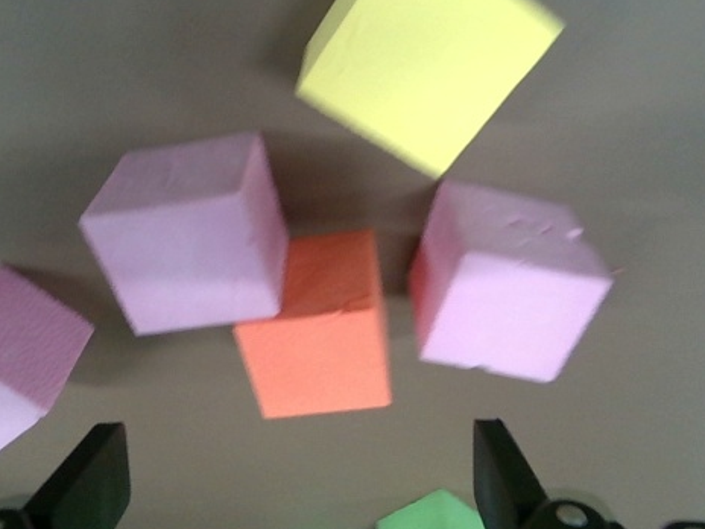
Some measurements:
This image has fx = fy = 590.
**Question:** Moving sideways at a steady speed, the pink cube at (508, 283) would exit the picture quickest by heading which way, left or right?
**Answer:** right

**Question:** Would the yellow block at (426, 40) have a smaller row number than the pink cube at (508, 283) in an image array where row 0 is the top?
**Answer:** yes

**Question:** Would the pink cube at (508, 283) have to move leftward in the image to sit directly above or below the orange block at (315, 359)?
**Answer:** yes

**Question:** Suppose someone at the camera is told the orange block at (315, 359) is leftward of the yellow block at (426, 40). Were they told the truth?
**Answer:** yes

